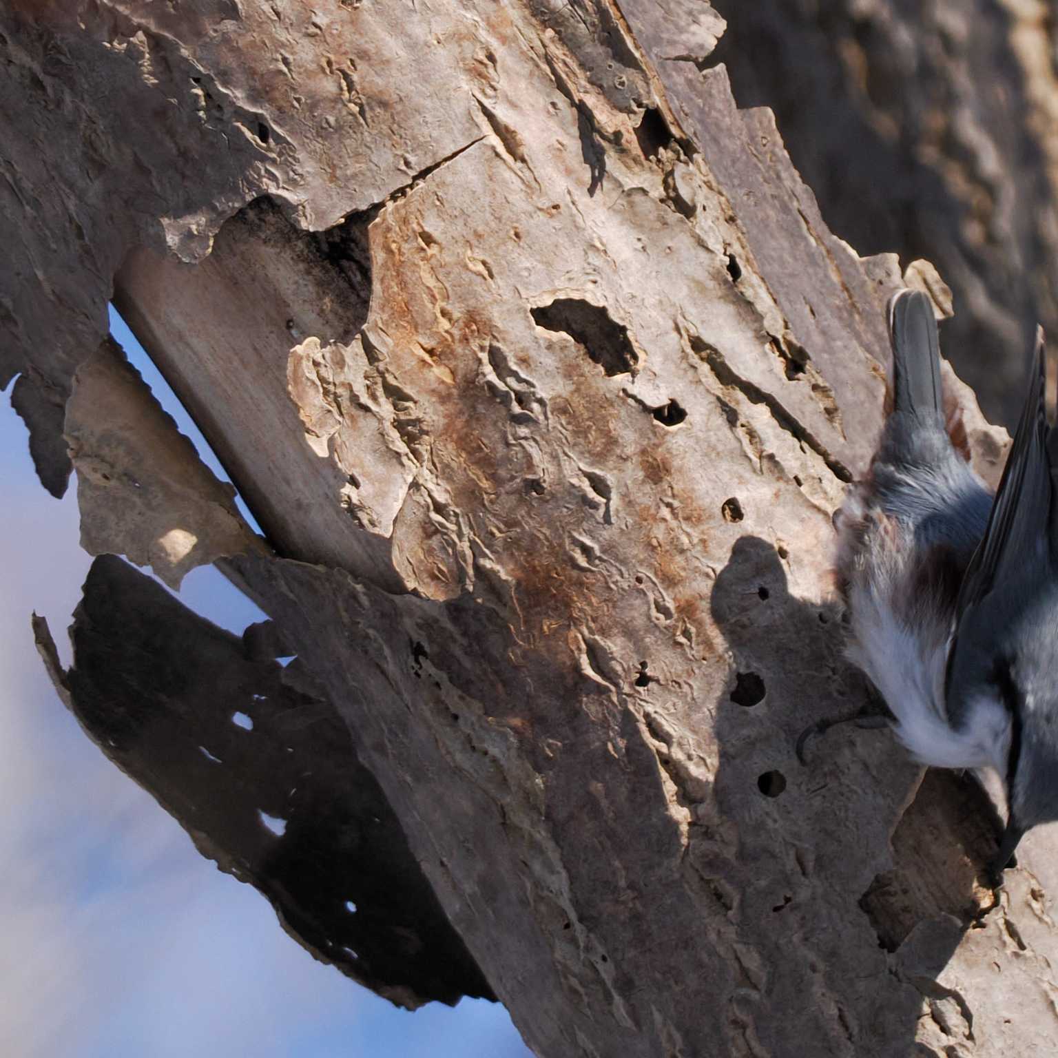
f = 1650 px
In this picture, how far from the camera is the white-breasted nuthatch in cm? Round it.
35 centimetres

